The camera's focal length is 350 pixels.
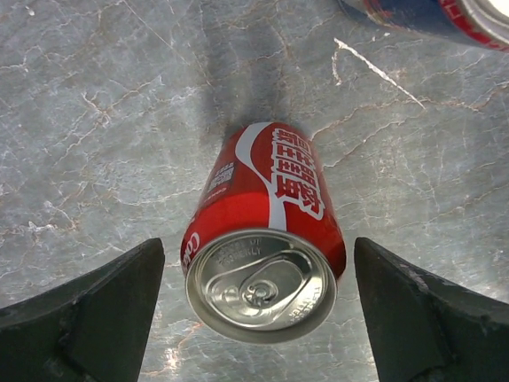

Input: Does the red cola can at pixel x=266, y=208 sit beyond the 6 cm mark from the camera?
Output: yes
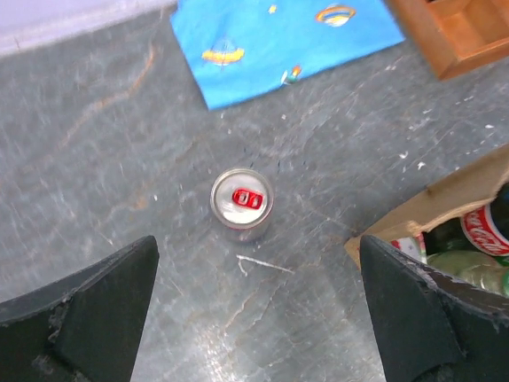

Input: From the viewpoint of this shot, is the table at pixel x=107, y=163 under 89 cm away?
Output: yes
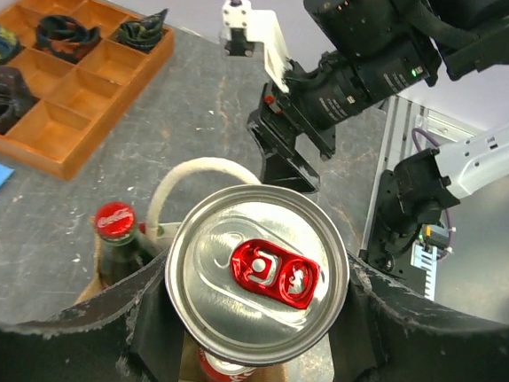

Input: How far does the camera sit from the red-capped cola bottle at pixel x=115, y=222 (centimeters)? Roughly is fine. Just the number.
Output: 24
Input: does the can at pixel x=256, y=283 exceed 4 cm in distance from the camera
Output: yes
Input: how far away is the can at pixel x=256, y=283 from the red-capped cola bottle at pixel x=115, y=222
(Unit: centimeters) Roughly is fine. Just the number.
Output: 17
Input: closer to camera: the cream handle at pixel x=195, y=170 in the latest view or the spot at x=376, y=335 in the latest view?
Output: spot at x=376, y=335 in the latest view
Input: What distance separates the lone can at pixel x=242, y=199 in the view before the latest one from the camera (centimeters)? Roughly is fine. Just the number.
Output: 28
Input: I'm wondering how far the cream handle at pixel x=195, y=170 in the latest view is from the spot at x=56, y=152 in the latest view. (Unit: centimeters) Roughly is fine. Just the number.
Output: 36
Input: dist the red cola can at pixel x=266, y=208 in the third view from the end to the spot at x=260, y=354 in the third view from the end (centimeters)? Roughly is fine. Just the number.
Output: 24
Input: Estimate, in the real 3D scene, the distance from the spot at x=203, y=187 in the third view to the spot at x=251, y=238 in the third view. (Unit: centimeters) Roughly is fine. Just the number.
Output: 46
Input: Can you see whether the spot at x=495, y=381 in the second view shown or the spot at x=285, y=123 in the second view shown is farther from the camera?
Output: spot at x=285, y=123 in the second view shown
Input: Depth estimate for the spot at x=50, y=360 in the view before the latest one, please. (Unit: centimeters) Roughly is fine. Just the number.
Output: 7
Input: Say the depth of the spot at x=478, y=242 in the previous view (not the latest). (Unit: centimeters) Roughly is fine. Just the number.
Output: 29
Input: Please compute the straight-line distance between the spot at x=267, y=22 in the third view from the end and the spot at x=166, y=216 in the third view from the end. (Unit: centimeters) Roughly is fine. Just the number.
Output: 14
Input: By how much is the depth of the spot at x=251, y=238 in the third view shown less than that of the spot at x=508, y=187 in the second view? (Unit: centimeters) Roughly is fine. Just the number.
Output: 17
